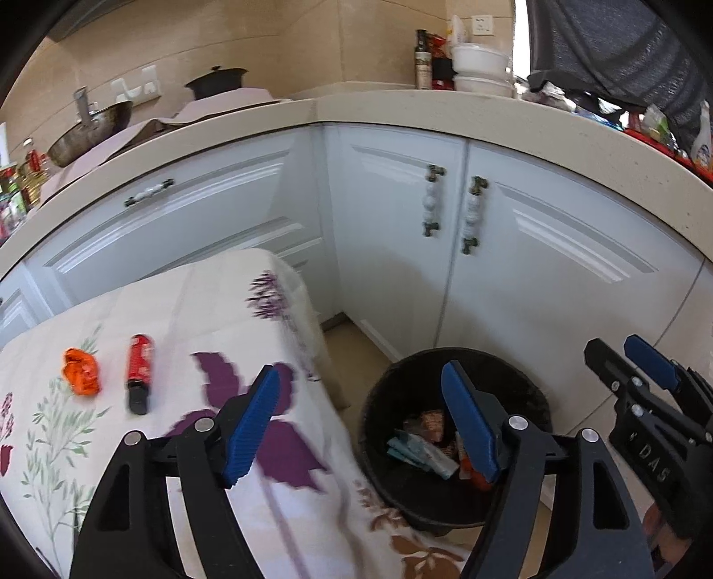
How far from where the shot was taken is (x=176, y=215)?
0.470 meters

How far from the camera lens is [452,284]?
45.8 centimetres

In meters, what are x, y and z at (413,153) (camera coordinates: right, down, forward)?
(0.086, -0.235, 0.392)

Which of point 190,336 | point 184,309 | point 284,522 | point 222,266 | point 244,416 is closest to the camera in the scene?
point 244,416

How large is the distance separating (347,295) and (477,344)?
1.579ft

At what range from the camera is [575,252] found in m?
0.249

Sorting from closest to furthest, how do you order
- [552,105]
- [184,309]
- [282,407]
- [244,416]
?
1. [244,416]
2. [282,407]
3. [184,309]
4. [552,105]

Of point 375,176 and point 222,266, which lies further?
point 375,176

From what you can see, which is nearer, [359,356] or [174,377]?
[174,377]

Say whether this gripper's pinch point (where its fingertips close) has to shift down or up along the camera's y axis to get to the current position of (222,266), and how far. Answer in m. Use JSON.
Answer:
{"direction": "up", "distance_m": 0.074}

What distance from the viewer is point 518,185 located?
27.6cm

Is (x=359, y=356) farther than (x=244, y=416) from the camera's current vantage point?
Yes

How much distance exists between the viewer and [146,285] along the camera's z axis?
0.275m

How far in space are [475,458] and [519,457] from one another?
0.065ft

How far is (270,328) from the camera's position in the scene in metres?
0.215

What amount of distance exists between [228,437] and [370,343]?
86.4 cm

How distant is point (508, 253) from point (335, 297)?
65.0 cm

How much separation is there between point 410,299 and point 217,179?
1.632 ft

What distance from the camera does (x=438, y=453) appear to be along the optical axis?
38.2 cm

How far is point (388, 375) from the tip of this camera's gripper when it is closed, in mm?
255

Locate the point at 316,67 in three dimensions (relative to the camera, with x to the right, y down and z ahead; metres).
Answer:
(-0.137, -0.716, 0.610)

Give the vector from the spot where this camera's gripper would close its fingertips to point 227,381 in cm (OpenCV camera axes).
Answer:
(-9.6, 2.5, 4.4)

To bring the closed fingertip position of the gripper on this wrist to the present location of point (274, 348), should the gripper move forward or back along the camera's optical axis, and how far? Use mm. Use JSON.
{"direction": "forward", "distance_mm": 68}

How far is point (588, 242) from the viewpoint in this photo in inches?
8.96

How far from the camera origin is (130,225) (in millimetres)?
407

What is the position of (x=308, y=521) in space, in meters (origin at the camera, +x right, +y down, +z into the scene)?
(-0.027, 0.116, 0.106)

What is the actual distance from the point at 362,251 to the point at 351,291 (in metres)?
0.183
